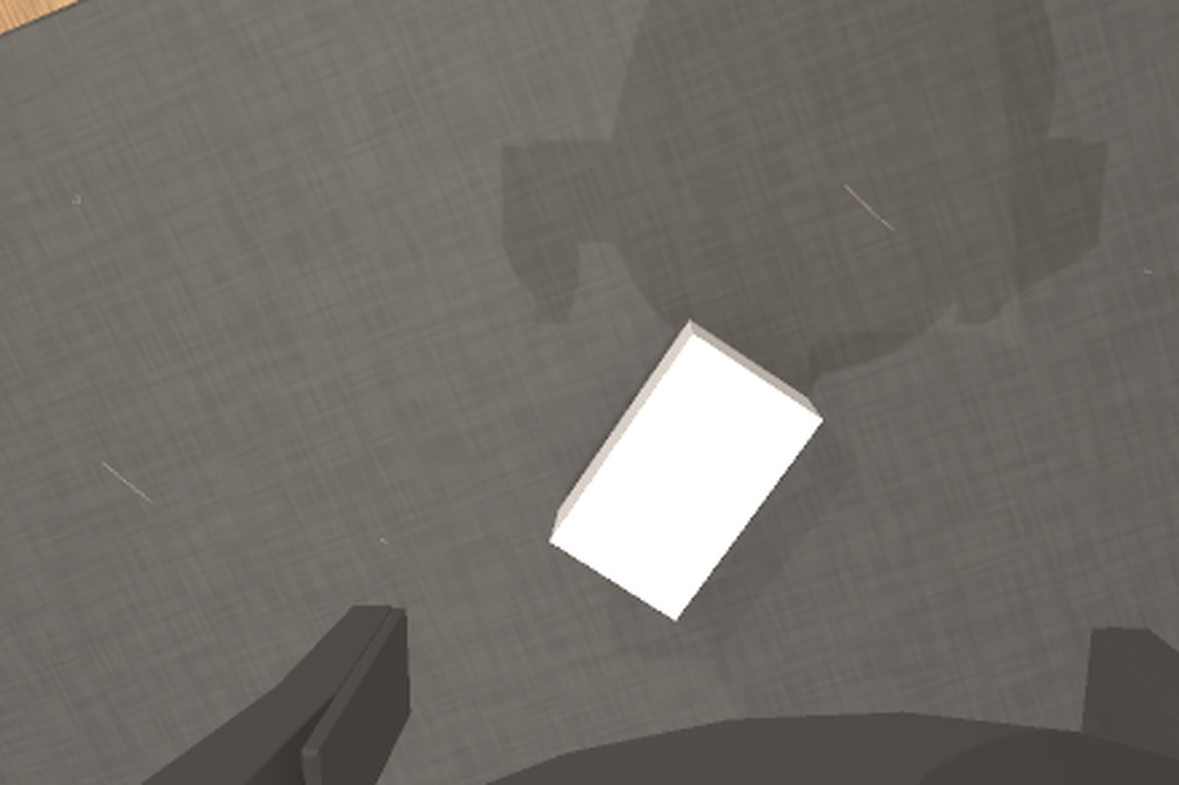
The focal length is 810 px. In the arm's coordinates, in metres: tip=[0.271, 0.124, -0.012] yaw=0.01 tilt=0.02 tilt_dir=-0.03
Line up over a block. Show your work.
Block: pixel (684, 470)
Going straight down, the gripper lands at: (701, 453)
Gap right in the picture ~ -0.004 m
Gap up in the picture ~ -0.004 m
Picture right, in the arm's axes = (cos(yaw), sin(yaw)) = (cos(0.01), sin(0.01)) = (1.000, 0.010)
Picture up, in the arm's axes = (-sin(yaw), cos(yaw)) = (-0.010, 1.000)
Move = gap right * picture right + gap up * picture up = -0.004 * (1.000, 0.010) + (-0.004) * (-0.010, 1.000) = (-0.004, -0.004) m
Target = tip + move = (0.271, 0.124) + (-0.004, -0.004) = (0.267, 0.120) m
Length of the move = sqrt((-0.004)**2 + (-0.004)**2) = 0.006 m
Lined up before moving (within 0.02 m)? 0.006 < 0.02, so yes
